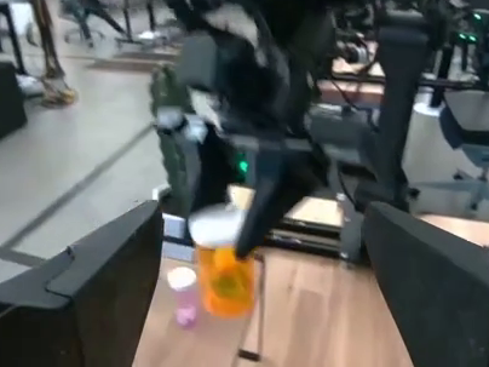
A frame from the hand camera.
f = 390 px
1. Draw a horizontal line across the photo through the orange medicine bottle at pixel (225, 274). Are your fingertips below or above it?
Above
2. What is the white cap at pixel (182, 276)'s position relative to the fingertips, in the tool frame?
Left: 6.7 centimetres / down: 19.8 centimetres / forward: 23.3 centimetres
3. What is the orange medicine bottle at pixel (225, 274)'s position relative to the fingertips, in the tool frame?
Left: 1.8 centimetres / down: 10.1 centimetres / forward: 10.9 centimetres
